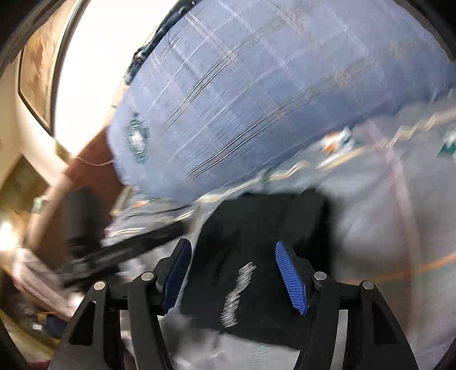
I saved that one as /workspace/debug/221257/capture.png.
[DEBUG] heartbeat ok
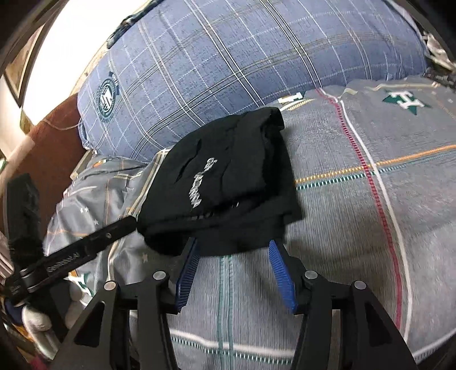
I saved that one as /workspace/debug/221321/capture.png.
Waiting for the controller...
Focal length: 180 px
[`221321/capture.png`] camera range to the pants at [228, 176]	145 millimetres
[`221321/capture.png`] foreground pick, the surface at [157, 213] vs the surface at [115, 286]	the surface at [115, 286]
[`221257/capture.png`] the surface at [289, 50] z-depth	222 millimetres
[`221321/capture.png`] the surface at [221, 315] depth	139 millimetres
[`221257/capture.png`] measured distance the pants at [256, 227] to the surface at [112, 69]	1012 millimetres
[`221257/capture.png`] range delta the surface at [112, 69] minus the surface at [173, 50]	274 millimetres
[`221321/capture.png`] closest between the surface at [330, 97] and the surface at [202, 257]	the surface at [202, 257]
